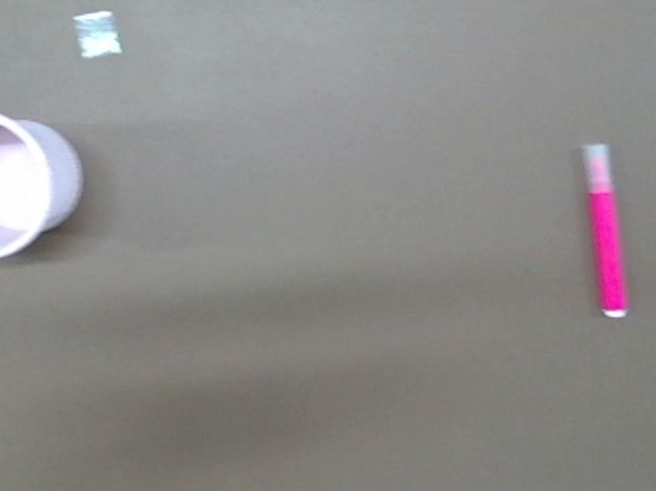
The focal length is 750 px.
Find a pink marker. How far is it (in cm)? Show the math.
Location: (602, 205)
Edge pixels: (596, 146), (616, 315)
Span in the image = √((616 − 596)² + (315 − 146)²) = 170 px
Actual span ≈ 12.9 cm
Depth = focal length × actual span ÷ span in the image = 750 × 12.9 ÷ 170 = 56.9 cm
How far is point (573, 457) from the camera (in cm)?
59.3
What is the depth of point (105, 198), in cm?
55.2
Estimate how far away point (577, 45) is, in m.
0.541
